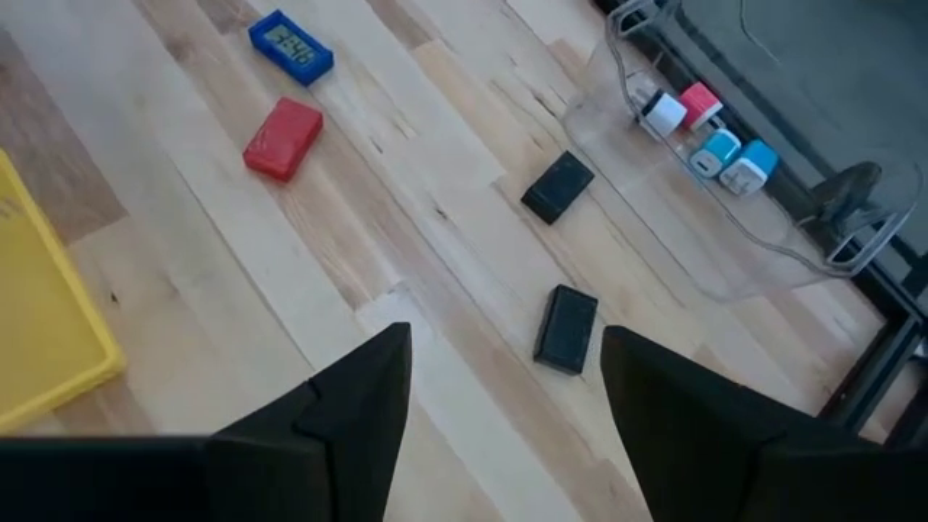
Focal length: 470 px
* **the red charger block at pixel 276,151 left/right from fingers:** 15.2 cm to the left
* **forward gap from fingertips along the tool axis to the red charger block at pixel 276,151:** 26.4 cm
* **the red charger block at pixel 276,151 above/below tool axis (wrist cam):** 1.1 cm up
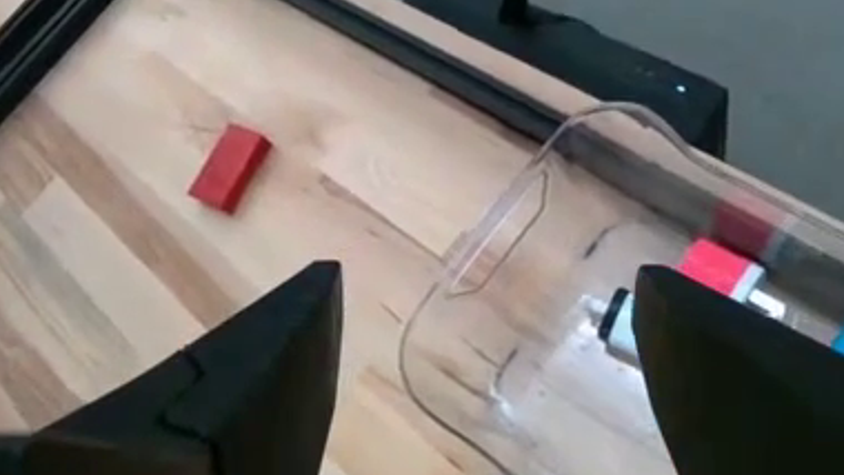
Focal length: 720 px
* **the small red block at pixel 240,147 left/right from fingers:** 14.4 cm to the left
* **forward gap from fingertips along the tool axis to the small red block at pixel 240,147:** 40.6 cm
